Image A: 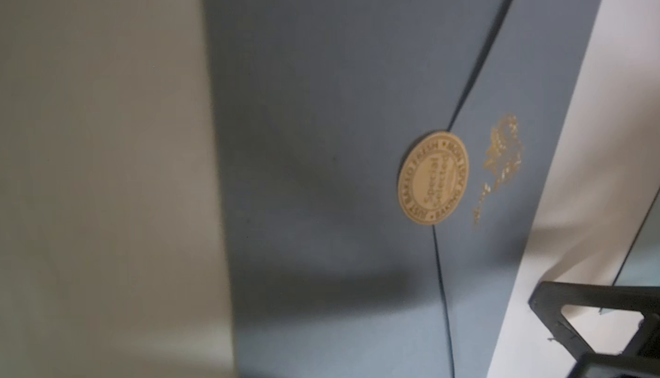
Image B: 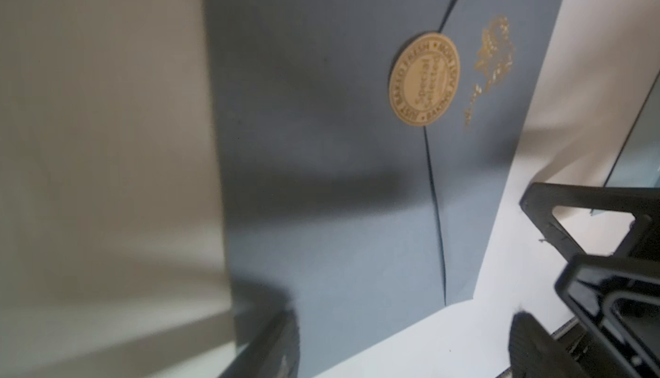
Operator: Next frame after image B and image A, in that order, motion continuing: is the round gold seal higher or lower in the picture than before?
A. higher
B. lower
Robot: B.
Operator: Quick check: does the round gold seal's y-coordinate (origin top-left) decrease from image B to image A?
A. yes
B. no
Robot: B.
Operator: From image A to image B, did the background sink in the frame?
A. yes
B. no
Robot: B.
